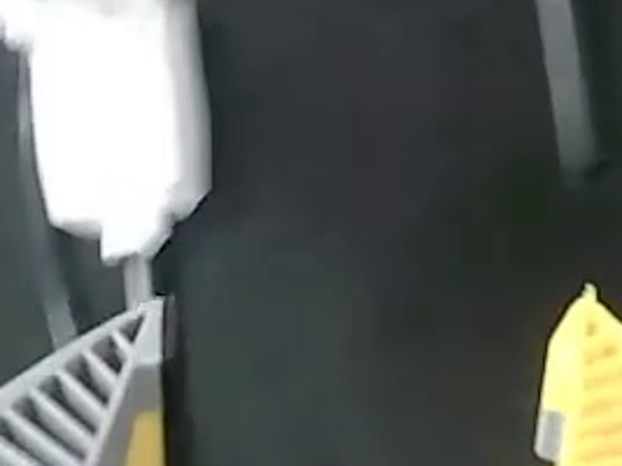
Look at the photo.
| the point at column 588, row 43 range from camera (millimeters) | 203 |
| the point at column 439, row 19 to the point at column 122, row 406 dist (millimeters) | 129 |
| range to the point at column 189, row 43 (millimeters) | 223 |
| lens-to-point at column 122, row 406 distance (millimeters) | 108 |
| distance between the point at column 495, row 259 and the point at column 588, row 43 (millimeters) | 46 |
